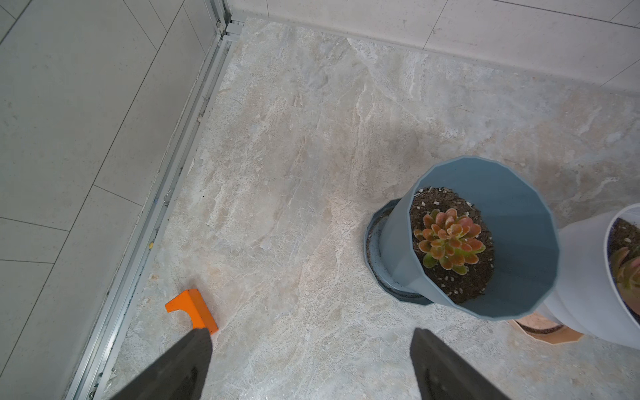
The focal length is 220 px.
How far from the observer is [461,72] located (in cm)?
40.3

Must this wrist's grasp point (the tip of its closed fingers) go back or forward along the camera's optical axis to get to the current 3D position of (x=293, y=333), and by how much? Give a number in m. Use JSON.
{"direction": "forward", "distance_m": 0.193}

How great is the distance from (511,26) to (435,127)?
0.655 ft

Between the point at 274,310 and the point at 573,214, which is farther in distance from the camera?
the point at 573,214

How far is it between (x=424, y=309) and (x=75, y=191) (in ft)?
1.51

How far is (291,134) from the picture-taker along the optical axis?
360 millimetres

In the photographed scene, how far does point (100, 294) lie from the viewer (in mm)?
319

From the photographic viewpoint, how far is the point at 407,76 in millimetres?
396

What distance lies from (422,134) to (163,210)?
0.43 meters

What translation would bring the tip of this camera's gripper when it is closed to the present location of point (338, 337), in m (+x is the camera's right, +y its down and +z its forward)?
(0.036, 0.104, 0.194)

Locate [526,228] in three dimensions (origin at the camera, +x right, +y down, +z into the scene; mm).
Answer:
(215, 17, 221)

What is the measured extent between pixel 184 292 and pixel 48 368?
192mm

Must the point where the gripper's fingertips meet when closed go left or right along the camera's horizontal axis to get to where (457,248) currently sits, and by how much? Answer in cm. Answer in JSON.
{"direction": "right", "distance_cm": 14.7}

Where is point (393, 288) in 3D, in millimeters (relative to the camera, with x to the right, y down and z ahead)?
(112, 99, 301)

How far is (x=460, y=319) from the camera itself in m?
0.30

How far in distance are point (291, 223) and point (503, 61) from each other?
1.584 ft

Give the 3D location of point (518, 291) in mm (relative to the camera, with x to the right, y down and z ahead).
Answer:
(193, 71, 207)

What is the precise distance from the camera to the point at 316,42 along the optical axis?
0.41 meters

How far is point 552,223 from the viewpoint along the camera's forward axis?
0.659 feet

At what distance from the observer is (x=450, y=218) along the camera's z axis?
0.24 metres

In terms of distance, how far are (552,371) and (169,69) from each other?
684 millimetres

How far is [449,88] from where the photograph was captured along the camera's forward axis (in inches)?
15.49

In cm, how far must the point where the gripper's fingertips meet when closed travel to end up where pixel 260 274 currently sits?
22.3

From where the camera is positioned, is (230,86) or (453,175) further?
(230,86)

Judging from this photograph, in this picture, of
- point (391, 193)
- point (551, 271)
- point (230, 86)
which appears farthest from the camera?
point (230, 86)

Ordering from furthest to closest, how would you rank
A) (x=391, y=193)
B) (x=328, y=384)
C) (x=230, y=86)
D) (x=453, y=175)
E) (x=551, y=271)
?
(x=230, y=86), (x=391, y=193), (x=328, y=384), (x=453, y=175), (x=551, y=271)

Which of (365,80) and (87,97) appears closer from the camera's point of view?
(87,97)
